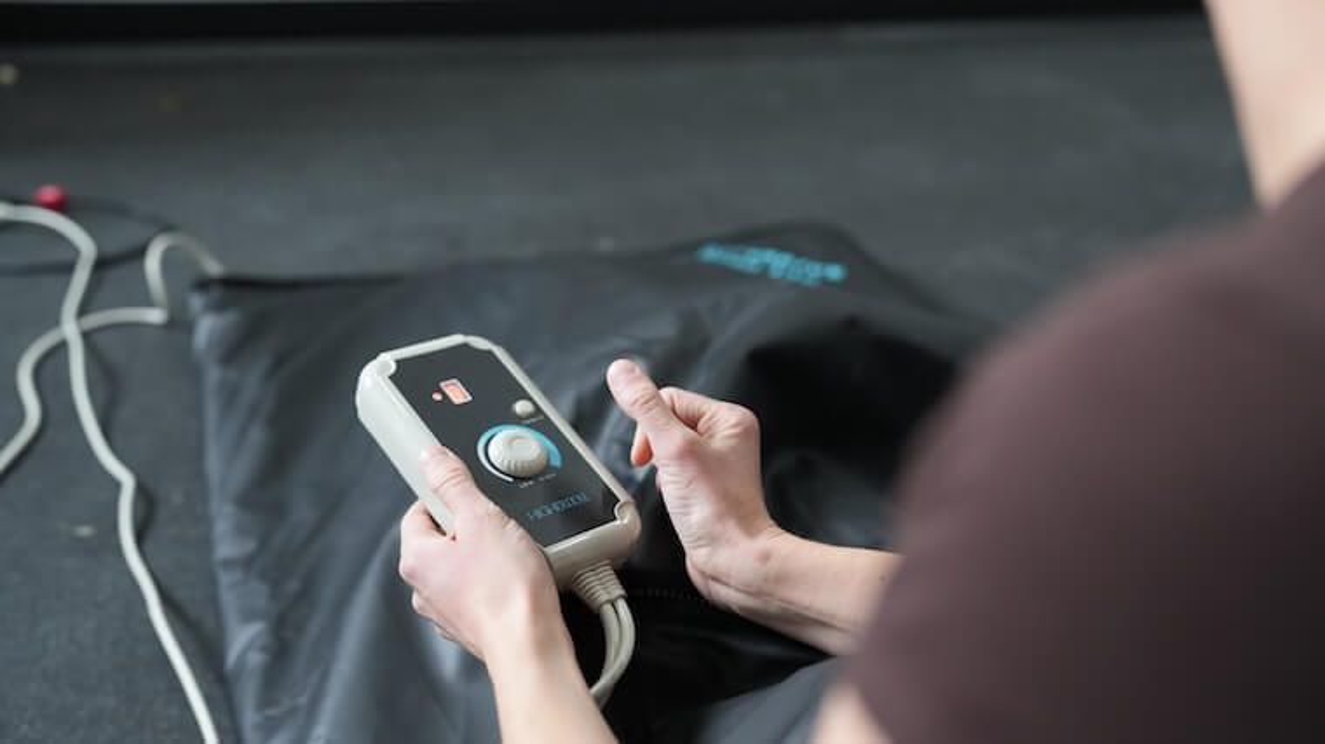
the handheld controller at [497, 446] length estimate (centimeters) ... 15.5
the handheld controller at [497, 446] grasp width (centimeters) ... 8.2
